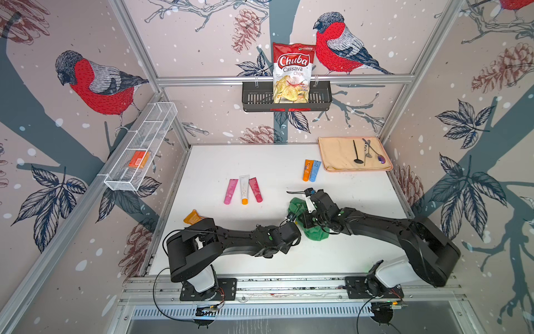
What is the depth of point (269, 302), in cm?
72.6
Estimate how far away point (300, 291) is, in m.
0.745
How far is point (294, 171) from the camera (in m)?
1.090
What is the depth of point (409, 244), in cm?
44.0
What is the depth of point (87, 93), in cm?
62.6
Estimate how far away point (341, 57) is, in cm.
90.7
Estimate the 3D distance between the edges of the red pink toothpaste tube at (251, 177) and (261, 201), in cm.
13.9
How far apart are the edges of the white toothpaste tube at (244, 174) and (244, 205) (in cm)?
16.9
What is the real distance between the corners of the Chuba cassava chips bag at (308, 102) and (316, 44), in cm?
23.8
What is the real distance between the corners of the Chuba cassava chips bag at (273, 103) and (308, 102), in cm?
15.5
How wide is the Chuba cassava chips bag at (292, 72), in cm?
17.0
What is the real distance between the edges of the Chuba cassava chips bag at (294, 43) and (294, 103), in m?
0.248
